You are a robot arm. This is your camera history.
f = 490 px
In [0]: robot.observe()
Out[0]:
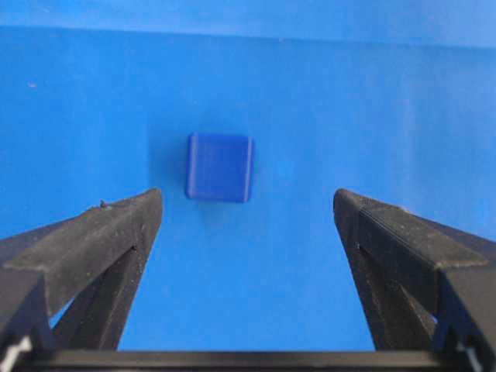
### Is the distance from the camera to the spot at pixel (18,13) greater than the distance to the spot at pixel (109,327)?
Yes.

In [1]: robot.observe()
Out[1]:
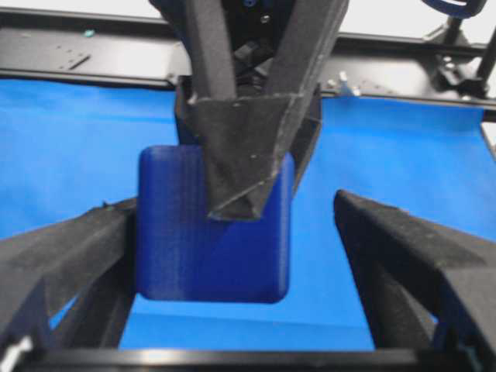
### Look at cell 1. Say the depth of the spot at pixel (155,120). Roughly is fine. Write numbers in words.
Fifty-eight centimetres.

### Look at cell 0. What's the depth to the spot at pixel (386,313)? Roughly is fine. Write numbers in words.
Thirteen centimetres.

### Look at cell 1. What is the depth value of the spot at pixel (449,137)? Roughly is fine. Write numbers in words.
Sixty centimetres.

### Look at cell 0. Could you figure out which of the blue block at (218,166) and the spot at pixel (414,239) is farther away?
The blue block at (218,166).

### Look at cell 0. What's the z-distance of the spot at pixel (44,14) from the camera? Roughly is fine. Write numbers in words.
Thirty-three centimetres.

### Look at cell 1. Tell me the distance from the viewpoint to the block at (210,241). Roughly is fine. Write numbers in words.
Twelve centimetres.

